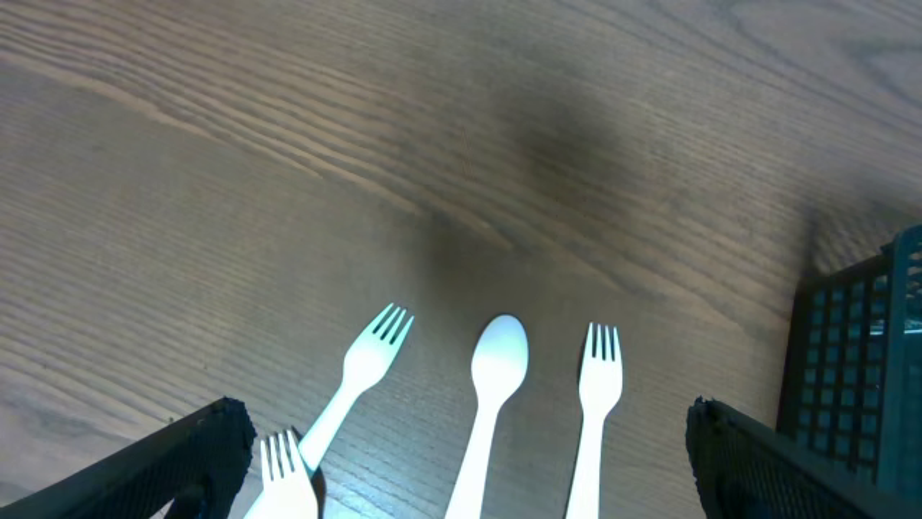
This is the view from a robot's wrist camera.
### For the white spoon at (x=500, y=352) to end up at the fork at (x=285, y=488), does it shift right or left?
Left

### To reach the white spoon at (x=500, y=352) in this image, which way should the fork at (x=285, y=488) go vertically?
Up

